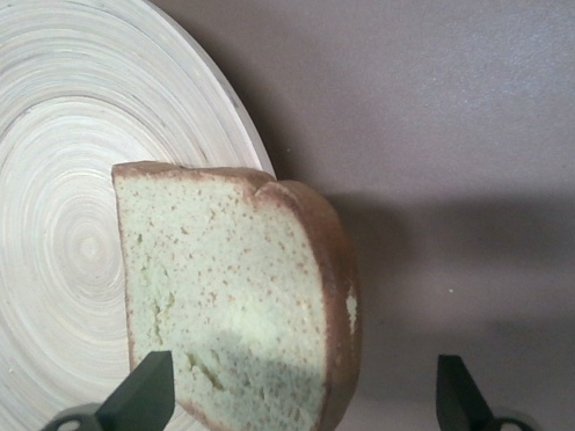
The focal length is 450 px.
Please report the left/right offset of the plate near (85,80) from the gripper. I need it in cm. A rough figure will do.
Left 12 cm.
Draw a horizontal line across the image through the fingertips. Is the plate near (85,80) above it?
Yes.
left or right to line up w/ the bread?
Left.
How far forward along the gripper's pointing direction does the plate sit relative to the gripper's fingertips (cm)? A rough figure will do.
About 8 cm.
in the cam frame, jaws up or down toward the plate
Up.
